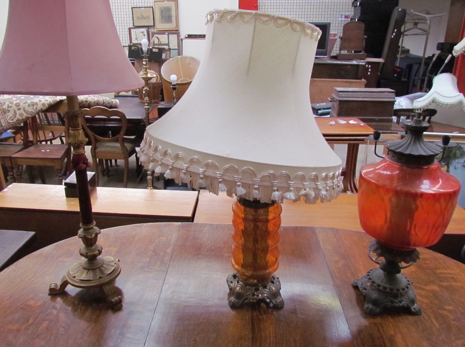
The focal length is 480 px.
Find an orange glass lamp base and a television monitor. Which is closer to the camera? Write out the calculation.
Orange glass lamp base: at (255, 254), depth ≈ 121.7 cm
Television monitor: at (322, 38), depth ≈ 453.4 cm
Comparison: 121.7 < 453.4
Answer: orange glass lamp base
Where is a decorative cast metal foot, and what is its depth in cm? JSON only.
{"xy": [388, 282], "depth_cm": 122.6}
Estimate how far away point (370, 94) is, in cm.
276.1
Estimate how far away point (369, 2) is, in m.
5.635
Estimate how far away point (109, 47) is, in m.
1.097
